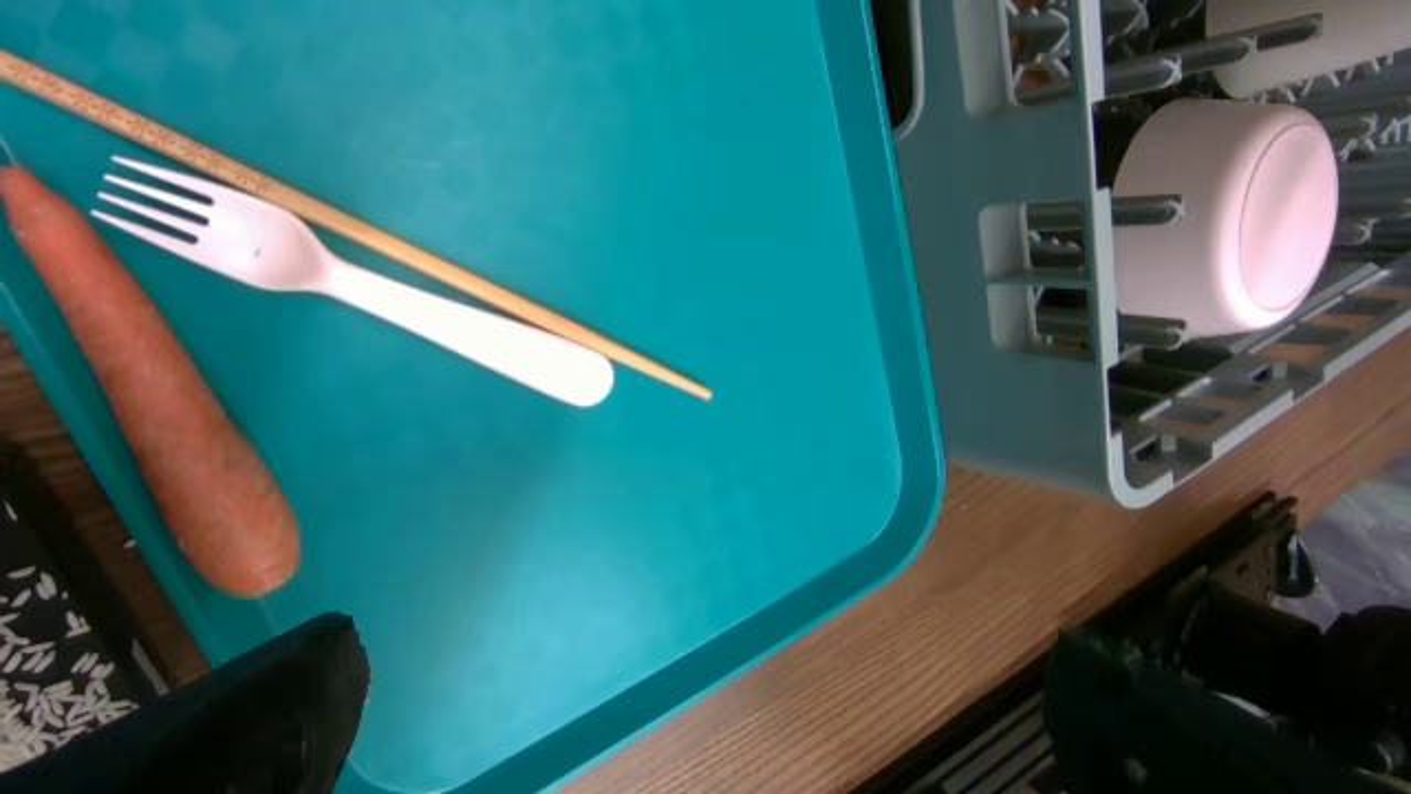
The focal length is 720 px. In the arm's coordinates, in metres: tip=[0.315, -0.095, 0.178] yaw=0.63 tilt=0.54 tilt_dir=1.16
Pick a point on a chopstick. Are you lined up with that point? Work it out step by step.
Chopstick: pixel (36, 80)
Where the gripper would land: (466, 403)
Error right in the picture ~ -0.104 m
Error up in the picture ~ 0.095 m
Picture right, in the arm's axes = (cos(yaw), sin(yaw)) = (cos(0.63), sin(0.63)) = (0.808, 0.589)
Picture up, in the arm's axes = (-sin(yaw), cos(yaw)) = (-0.589, 0.808)
Move = error right * picture right + error up * picture up = -0.104 * (0.808, 0.589) + 0.095 * (-0.589, 0.808) = (-0.140, 0.016) m
Goal = tip + move = (0.315, -0.095) + (-0.140, 0.016) = (0.175, -0.079) m
Distance to move = sqrt((-0.140)**2 + 0.016**2) = 0.141 m
Lined up (within 0.02 m)? 0.141 >= 0.02, so no
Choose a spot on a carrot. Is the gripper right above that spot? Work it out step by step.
Carrot: pixel (223, 506)
Where the gripper would land: (466, 403)
Error right in the picture ~ -0.073 m
Error up in the picture ~ -0.020 m
Picture right, in the arm's axes = (cos(yaw), sin(yaw)) = (cos(0.63), sin(0.63)) = (0.808, 0.589)
Picture up, in the arm's axes = (-sin(yaw), cos(yaw)) = (-0.589, 0.808)
Move = error right * picture right + error up * picture up = -0.073 * (0.808, 0.589) + (-0.020) * (-0.589, 0.808) = (-0.047, -0.059) m
Goal = tip + move = (0.315, -0.095) + (-0.047, -0.059) = (0.268, -0.154) m
Distance to move = sqrt((-0.047)**2 + (-0.059)**2) = 0.075 m
Lined up (within 0.02 m)? 0.075 >= 0.02, so no
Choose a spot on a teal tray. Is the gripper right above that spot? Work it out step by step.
Teal tray: pixel (625, 151)
Where the gripper would land: (466, 403)
Error right in the picture ~ 0.061 m
Error up in the picture ~ 0.090 m
Picture right, in the arm's axes = (cos(yaw), sin(yaw)) = (cos(0.63), sin(0.63)) = (0.808, 0.589)
Picture up, in the arm's axes = (-sin(yaw), cos(yaw)) = (-0.589, 0.808)
Move = error right * picture right + error up * picture up = 0.061 * (0.808, 0.589) + 0.090 * (-0.589, 0.808) = (-0.004, 0.109) m
Goal = tip + move = (0.315, -0.095) + (-0.004, 0.109) = (0.311, 0.014) m
Distance to move = sqrt((-0.004)**2 + 0.109**2) = 0.109 m
Lined up (within 0.02 m)? 0.109 >= 0.02, so no
